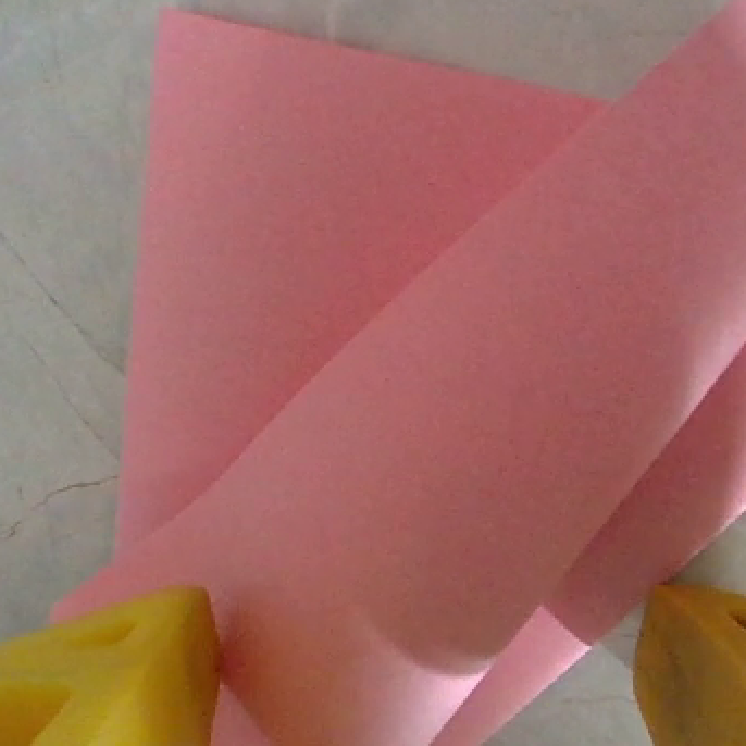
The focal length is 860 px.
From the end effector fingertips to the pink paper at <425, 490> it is 0.018 m.
